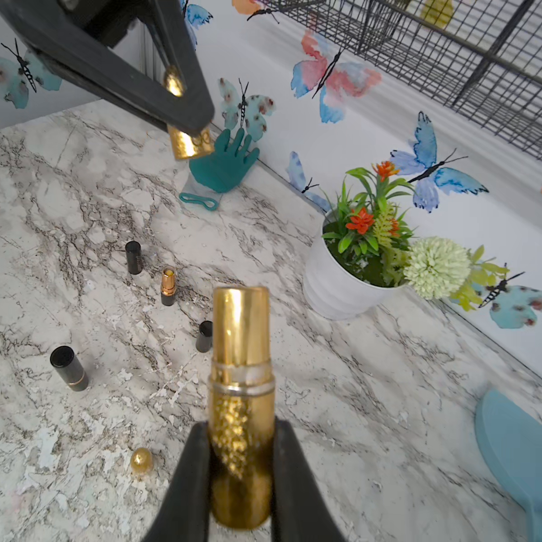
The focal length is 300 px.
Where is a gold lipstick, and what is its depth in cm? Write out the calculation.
Pixel: (241, 375)
Edge pixels: (208, 407), (274, 408)
Apparent span = √((274 - 208)² + (408 - 407)²) = 66 px
Real span ≈ 1.8 cm
Distance = focal length × real span / apparent span = 300 × 1.8 / 66 = 8.2 cm
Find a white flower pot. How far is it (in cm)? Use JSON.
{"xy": [338, 294], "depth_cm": 38.1}
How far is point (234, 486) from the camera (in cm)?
7.8
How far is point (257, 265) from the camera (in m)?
0.48
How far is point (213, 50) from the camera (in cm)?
61.0
